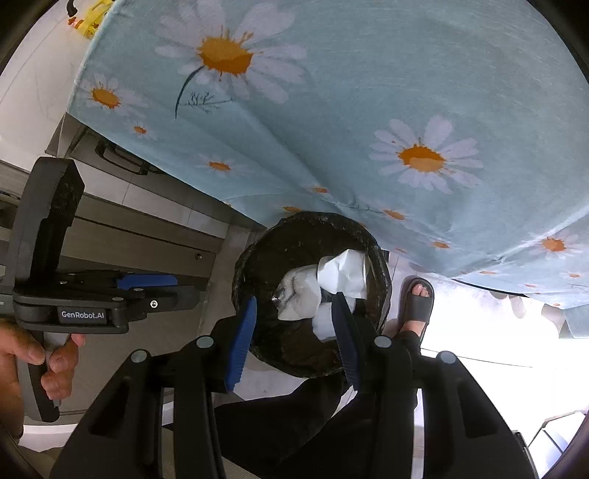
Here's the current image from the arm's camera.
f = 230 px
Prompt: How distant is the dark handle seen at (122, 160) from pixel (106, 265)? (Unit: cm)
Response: The real-world distance between pixel (106, 265) and the dark handle seen at (122, 160) is approximately 49.8 cm.

